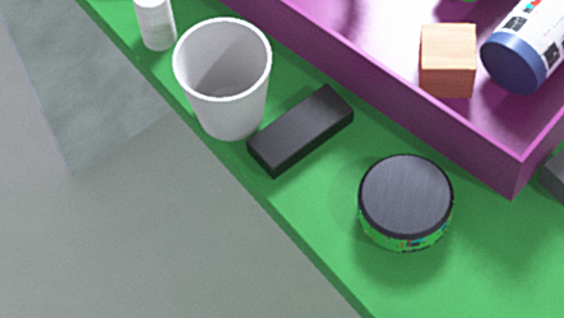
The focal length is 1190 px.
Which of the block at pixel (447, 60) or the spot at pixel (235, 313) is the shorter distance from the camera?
block at pixel (447, 60)
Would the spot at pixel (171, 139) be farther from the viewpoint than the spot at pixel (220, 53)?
yes
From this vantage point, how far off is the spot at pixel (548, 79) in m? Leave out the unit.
1.130
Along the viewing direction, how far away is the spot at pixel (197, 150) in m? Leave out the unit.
2.026
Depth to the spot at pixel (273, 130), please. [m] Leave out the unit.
1.094
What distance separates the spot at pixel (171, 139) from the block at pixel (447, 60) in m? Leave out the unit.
1.012
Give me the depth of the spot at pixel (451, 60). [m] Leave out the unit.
1.085
